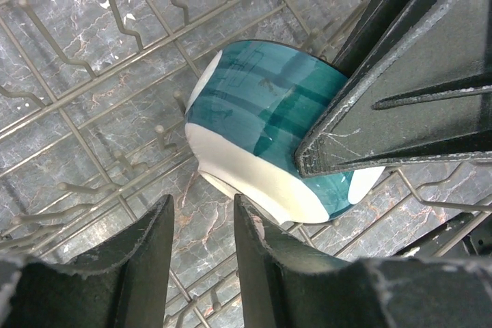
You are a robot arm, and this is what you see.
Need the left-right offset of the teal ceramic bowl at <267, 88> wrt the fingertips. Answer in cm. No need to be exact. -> right: 3 cm
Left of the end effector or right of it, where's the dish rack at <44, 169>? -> left
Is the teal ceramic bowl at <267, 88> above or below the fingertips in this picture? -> above
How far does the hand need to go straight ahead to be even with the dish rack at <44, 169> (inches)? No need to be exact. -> 3 in
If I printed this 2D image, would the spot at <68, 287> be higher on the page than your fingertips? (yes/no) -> no
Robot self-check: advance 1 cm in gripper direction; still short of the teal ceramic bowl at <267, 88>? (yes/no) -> yes
